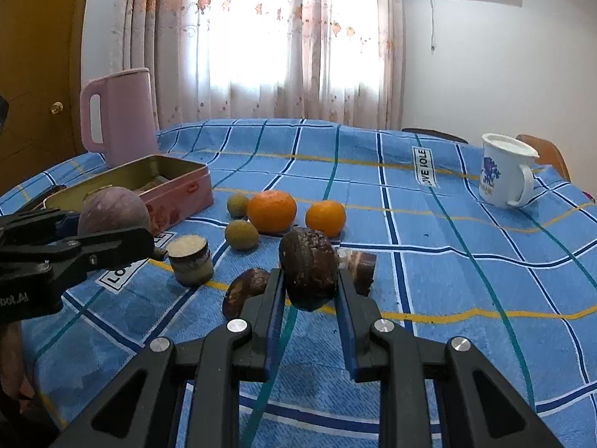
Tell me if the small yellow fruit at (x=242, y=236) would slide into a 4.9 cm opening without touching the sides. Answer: yes
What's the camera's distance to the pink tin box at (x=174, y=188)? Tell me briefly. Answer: About 24.5 cm from the camera.
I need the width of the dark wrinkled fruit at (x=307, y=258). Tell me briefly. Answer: About 2.3 cm.
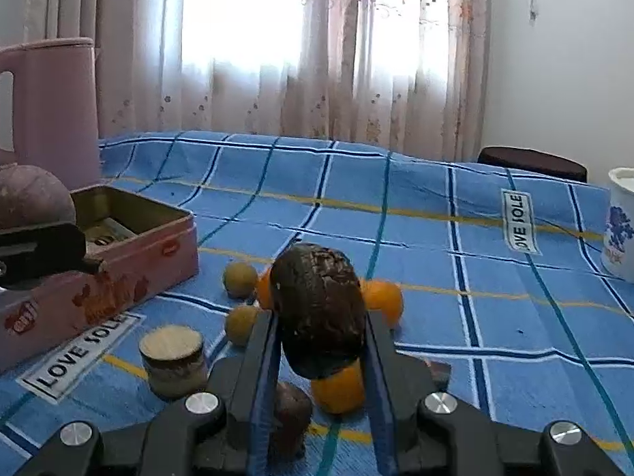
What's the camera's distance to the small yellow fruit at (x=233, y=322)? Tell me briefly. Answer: About 23.3 cm from the camera.
